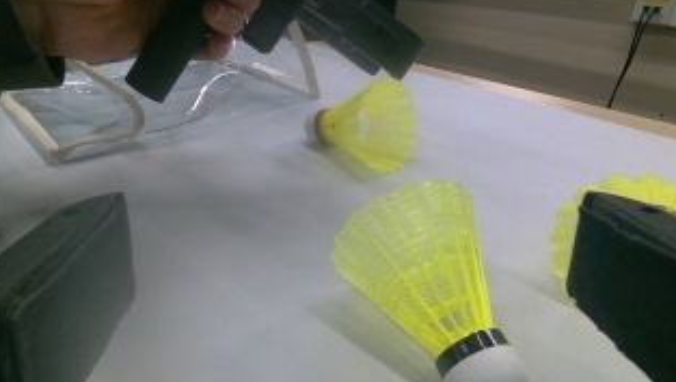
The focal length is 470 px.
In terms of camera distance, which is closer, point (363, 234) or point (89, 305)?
point (89, 305)

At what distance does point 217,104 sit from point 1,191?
0.20 metres

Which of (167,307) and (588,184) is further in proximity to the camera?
(588,184)

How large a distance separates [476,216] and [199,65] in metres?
0.39

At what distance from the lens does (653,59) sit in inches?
50.25

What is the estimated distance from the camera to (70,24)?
222 millimetres

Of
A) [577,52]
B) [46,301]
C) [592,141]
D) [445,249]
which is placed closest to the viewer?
[46,301]

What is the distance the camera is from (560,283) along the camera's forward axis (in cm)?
23.0

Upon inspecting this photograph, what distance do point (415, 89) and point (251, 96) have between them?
0.17 metres

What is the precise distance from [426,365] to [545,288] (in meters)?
0.08

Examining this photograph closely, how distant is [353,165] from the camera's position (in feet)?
1.10

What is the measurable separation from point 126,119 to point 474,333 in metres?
0.32

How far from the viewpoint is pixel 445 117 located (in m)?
0.42

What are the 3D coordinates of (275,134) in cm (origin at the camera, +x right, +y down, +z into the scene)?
(-5.2, -4.6, 38.0)

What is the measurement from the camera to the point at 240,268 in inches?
9.18

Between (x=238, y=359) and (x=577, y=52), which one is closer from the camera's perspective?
(x=238, y=359)

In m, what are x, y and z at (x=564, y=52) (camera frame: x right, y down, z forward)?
(0.661, -0.406, 1.400)

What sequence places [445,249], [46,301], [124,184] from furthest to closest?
[124,184], [445,249], [46,301]

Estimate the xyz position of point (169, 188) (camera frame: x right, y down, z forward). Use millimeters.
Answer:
(-110, -2, 300)

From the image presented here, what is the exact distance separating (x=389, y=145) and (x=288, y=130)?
0.302ft

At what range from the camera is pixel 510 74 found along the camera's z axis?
1.53m

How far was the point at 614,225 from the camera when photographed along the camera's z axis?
0.08 m

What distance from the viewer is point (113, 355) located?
18.3 centimetres
